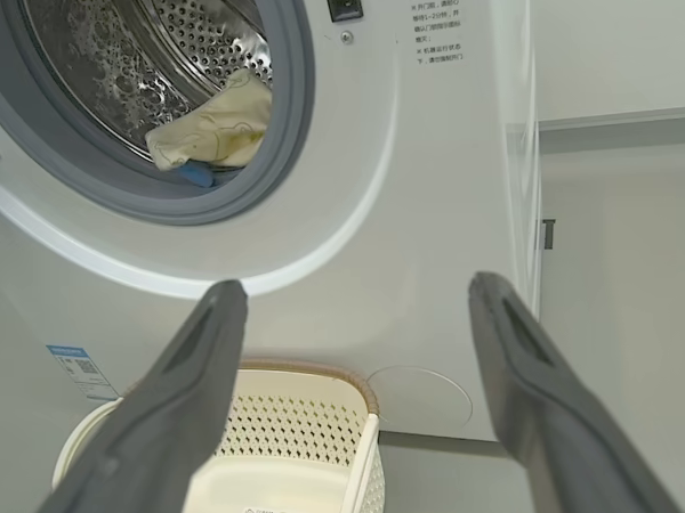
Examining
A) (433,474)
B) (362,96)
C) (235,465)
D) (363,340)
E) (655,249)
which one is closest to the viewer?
(362,96)

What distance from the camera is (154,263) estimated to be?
1.935 ft

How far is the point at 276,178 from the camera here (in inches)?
18.52

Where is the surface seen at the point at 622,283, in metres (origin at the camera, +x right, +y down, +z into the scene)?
(0.378, 0.036, 0.746)

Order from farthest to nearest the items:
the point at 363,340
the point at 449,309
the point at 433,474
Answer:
1. the point at 433,474
2. the point at 363,340
3. the point at 449,309

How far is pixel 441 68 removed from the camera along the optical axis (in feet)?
1.148

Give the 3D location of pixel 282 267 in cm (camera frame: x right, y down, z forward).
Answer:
(-5.6, 0.9, 53.3)

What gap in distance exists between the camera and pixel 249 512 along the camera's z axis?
24.43 inches

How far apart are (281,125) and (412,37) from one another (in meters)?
0.133

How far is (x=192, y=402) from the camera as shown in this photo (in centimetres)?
8.1

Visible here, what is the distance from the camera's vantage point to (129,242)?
0.582 meters

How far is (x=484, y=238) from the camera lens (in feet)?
1.389

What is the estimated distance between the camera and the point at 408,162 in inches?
15.76

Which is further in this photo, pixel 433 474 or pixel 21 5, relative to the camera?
pixel 433 474

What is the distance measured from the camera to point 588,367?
65.8 centimetres

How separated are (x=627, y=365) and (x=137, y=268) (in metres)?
0.559

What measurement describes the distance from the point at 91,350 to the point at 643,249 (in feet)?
2.461

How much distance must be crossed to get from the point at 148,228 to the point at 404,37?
33.8cm

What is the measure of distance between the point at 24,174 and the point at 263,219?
25.7 centimetres

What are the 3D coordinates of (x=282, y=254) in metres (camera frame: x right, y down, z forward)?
(-0.055, -0.002, 0.525)

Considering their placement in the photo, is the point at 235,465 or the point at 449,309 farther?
the point at 235,465

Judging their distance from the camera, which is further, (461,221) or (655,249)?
(655,249)

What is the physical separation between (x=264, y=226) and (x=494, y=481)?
34.7 centimetres
